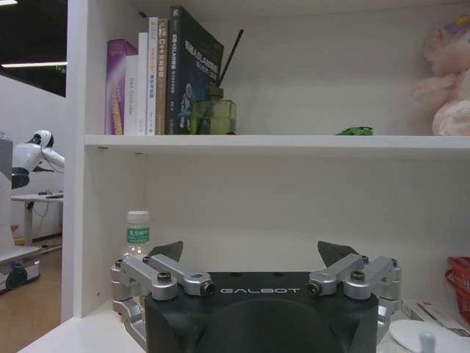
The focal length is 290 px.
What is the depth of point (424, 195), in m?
0.641
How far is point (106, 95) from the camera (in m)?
0.591
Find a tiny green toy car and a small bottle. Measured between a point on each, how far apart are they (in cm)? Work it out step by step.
Tiny green toy car: pixel (361, 130), depth: about 49.0 cm
Small bottle: pixel (137, 218), depth: about 53.8 cm
Gap in the image plane: about 42.5 cm
Depth gap = 53.8 - 49.0 = 4.8 cm
Straight-line distance = sqrt(gap in the image plane^2 + depth gap^2) = sqrt(42.5^2 + 4.8^2) = 42.8 cm
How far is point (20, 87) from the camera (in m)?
3.752
